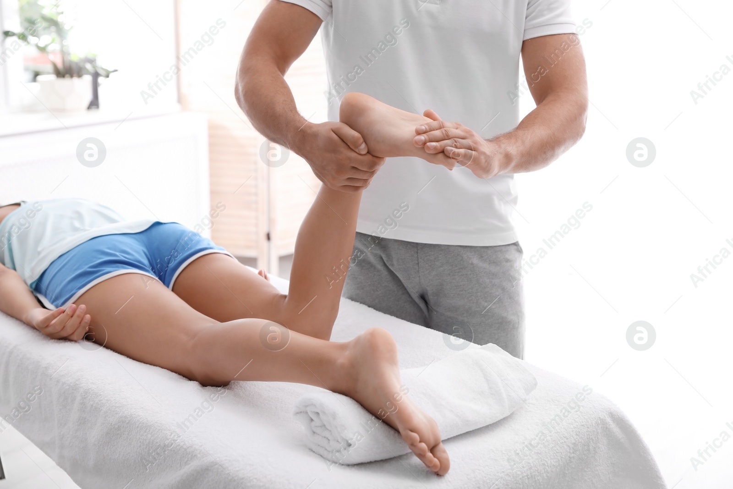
- The white flower pot is how far from the camera in feet?
- 10.3 feet
- The folded towel at pixel <434, 392> is how far from the camera in feet?
- 5.2 feet
- The gray sweatpants is how far from the camera in feet?
- 6.2 feet
- The blue shorts is how far from the camera in feet?
- 6.4 feet
- The surface at <121, 351> is how far from the camera in feet?
- 6.1 feet
- The surface at <395, 79> is how far from the camera in feet?
- 6.0 feet
- Checking: how far is the surface at <331, 413> from my camera right now in feet?
- 4.9 feet
